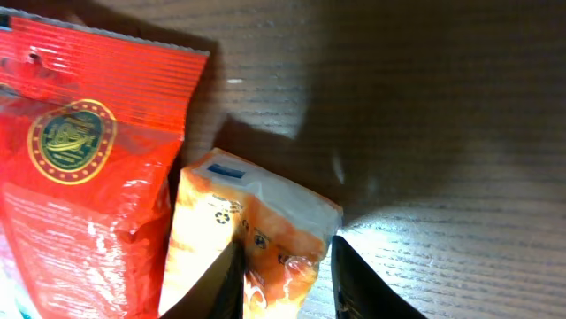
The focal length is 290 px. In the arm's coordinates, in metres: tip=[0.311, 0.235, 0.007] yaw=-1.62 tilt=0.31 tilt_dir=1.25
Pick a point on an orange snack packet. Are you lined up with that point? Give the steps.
Orange snack packet: pixel (240, 204)
Spot straight below the gripper: (279, 263)
Error right in the picture ≈ -0.010 m
Error up in the picture ≈ 0.024 m
Picture right, in the arm's axes = (cos(yaw), sin(yaw)) = (cos(-1.62), sin(-1.62)) = (-0.049, -0.999)
Picture up, in the arm's axes = (-sin(yaw), cos(yaw)) = (0.999, -0.049)
Move = error right × picture right + error up × picture up = -0.010 × (-0.049, -0.999) + 0.024 × (0.999, -0.049) = (0.024, 0.009) m
New position = tip + move = (0.311, 0.235) + (0.024, 0.009) = (0.335, 0.244) m
Length of the move = √(0.024² + 0.009²) = 0.026 m
Lined up (within 0.02 m)? 0.026 ≥ 0.02, so no
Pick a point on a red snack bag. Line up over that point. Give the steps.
Red snack bag: pixel (99, 85)
Spot straight below the gripper: (279, 263)
Error right in the picture ≈ -0.060 m
Error up in the picture ≈ 0.056 m
Picture right, in the arm's axes = (cos(yaw), sin(yaw)) = (cos(-1.62), sin(-1.62)) = (-0.049, -0.999)
Picture up, in the arm's axes = (-sin(yaw), cos(yaw)) = (0.999, -0.049)
Move = error right × picture right + error up × picture up = -0.060 × (-0.049, -0.999) + 0.056 × (0.999, -0.049) = (0.059, 0.057) m
New position = tip + move = (0.311, 0.235) + (0.059, 0.057) = (0.370, 0.292) m
Length of the move = √(0.059² + 0.057²) = 0.082 m
Lined up before moving (within 0.02 m)? 0.082 ≥ 0.02, so no
